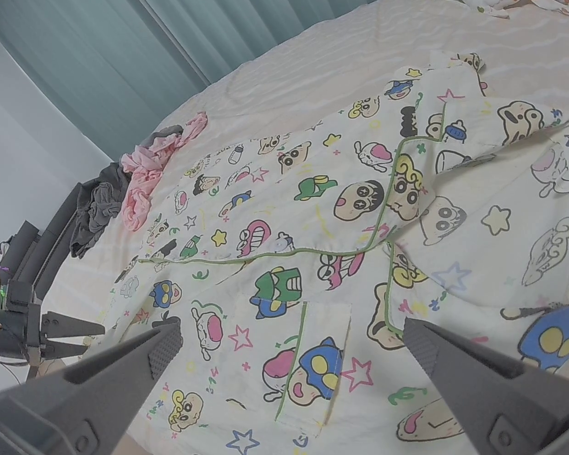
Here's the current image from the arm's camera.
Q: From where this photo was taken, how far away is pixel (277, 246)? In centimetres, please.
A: Looks like 23.5 cm.
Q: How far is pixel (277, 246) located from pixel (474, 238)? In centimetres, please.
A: The distance is about 16.9 cm.
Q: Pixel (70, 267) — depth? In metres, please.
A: The camera is 0.700 m from pixel (70, 267).
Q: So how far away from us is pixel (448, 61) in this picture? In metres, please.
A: Approximately 0.186 m.
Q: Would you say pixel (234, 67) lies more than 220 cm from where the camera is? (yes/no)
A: no
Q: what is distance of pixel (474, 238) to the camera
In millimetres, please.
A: Pixel (474, 238) sits about 137 mm away.
